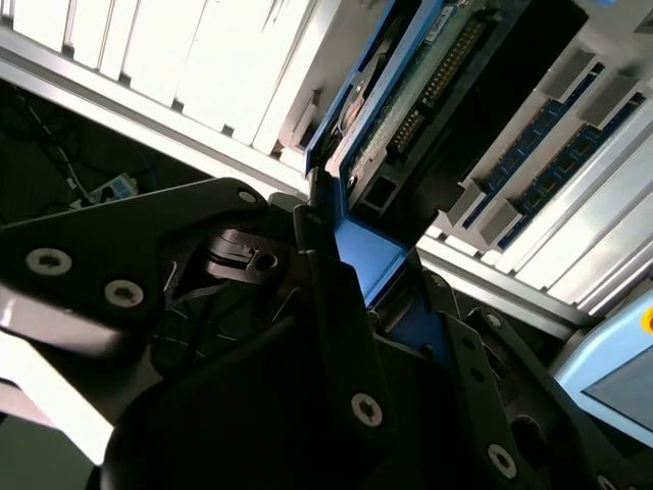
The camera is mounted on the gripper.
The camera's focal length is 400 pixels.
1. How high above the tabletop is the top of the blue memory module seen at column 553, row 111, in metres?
0.026
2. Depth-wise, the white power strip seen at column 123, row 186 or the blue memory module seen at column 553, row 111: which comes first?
blue memory module
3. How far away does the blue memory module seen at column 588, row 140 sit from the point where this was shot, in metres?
0.283
